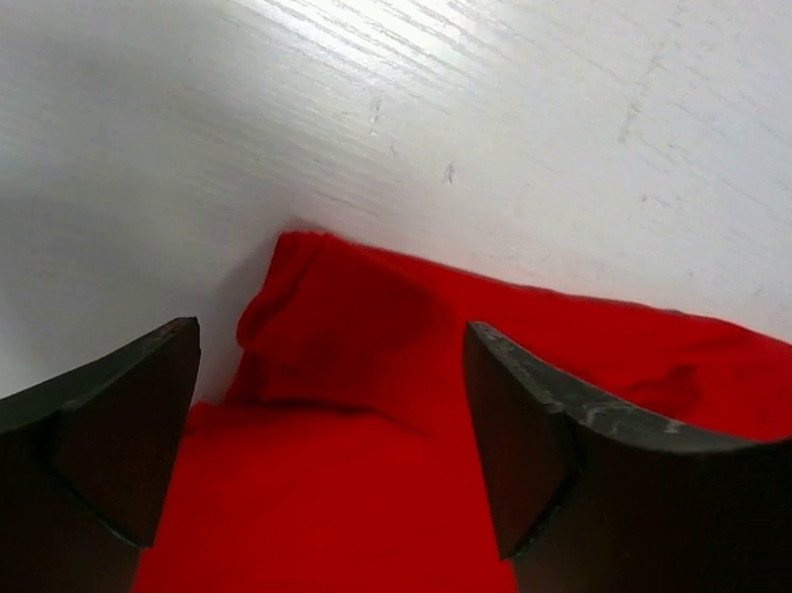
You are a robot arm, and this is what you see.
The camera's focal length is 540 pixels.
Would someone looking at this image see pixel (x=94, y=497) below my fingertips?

Yes.

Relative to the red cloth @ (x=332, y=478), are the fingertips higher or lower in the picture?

Higher.

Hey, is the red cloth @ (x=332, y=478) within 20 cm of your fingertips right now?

Yes.

